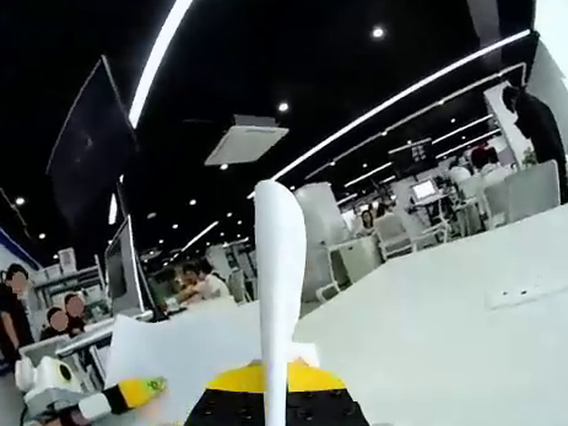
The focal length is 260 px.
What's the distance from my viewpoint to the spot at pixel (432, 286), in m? Looks like 0.457 m.
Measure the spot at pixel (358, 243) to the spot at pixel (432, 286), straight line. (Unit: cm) Just about 304.7 cm.
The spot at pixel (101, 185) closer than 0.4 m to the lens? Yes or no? No
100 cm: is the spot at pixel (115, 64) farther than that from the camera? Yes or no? Yes
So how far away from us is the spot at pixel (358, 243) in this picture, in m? Close to 3.409 m.
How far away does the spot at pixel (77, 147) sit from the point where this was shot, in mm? Close to 613 mm.
